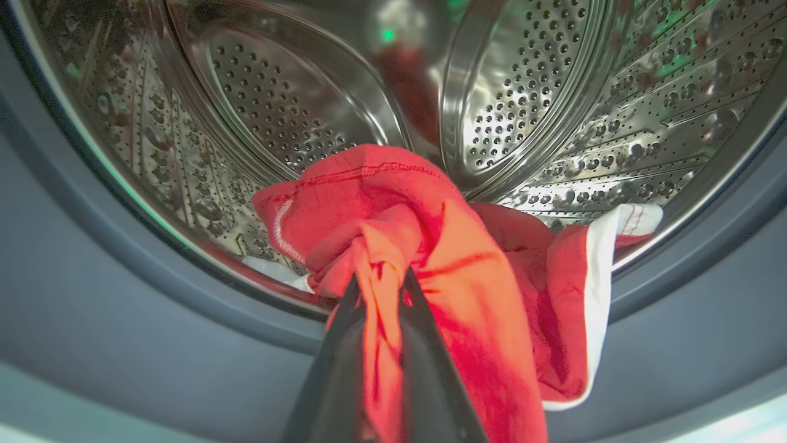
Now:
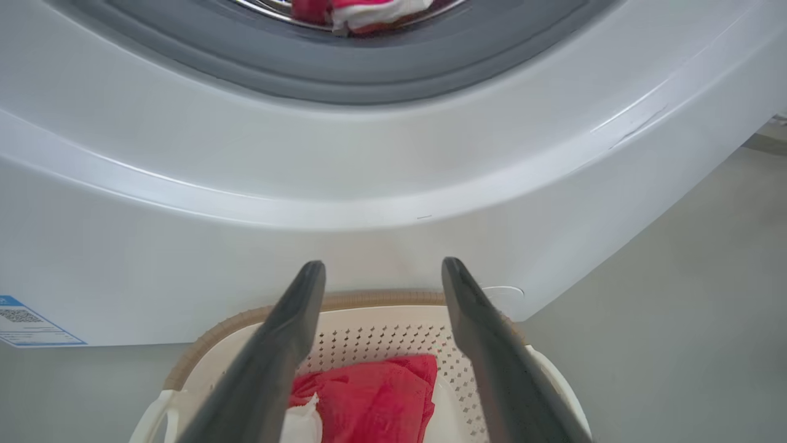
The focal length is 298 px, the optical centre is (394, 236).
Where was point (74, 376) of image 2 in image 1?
out of view
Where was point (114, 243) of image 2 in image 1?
out of view
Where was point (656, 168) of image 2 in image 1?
out of view
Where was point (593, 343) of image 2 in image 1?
out of view
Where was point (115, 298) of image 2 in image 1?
out of view
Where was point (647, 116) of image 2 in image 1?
out of view
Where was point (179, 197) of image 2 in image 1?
out of view
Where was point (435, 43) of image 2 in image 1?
[616, 414]
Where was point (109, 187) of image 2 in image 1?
out of view
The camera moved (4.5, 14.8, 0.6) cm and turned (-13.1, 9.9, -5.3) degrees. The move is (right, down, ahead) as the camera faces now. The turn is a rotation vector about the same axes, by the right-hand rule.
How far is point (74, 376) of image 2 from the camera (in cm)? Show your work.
In image 1: out of view, so can't triangulate
Estimated depth ≈ 30.8 cm
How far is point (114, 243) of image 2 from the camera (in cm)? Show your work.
In image 1: out of view, so can't triangulate
Estimated depth ≈ 19.1 cm
